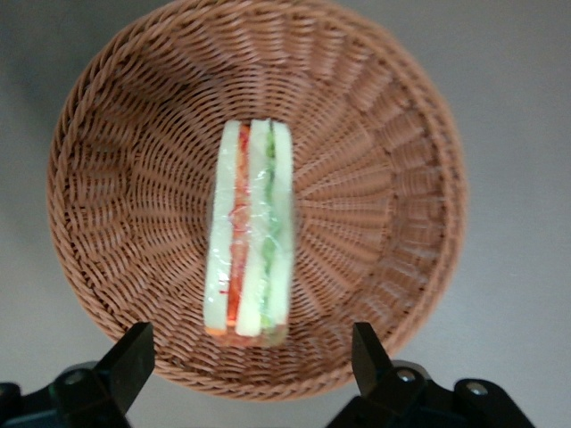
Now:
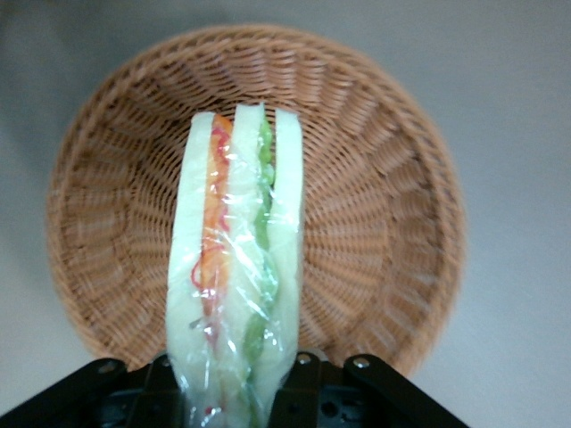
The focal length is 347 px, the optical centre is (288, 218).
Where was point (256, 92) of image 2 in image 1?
[269, 60]
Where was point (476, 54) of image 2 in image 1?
[484, 40]
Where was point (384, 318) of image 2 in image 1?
[380, 290]
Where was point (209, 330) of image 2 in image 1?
moved
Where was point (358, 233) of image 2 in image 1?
[360, 207]
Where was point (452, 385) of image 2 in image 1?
[437, 357]
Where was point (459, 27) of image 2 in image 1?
[471, 12]
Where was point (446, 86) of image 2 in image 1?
[454, 69]
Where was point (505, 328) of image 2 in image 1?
[489, 304]
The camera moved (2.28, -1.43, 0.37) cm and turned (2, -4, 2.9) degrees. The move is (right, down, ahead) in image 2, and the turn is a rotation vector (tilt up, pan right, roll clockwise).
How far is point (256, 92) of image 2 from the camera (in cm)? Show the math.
Match in image 1: (269, 60)
Lens distortion: small
Corrected for the turn = (269, 60) rotated by (-2, 4, -2.9) degrees = (286, 75)
Parallax in x = 286 - 256 = 30 px
Pixels from centre = 286 - 288 = -2 px
Depth = (focal length * move right - pixels from centre * move ahead) / parallax = (347 * 2.28 - (-2) * 0.37) / 30 = (791.16 - (-0.74)) / 30 = 791.9 / 30 = 26.4 cm
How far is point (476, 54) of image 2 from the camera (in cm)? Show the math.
Match in image 1: (484, 40)
Lens distortion: small
Corrected for the turn = (484, 40) rotated by (-2, 4, -2.9) degrees = (504, 37)
Parallax in x = 504 - 476 = 28 px
Pixels from centre = 504 - 288 = 216 px
Depth = (focal length * move right - pixels from centre * move ahead) / parallax = (347 * 2.28 - 216 * 0.37) / 28 = (791.16 - 79.92) / 28 = 711.24 / 28 = 25.4 cm
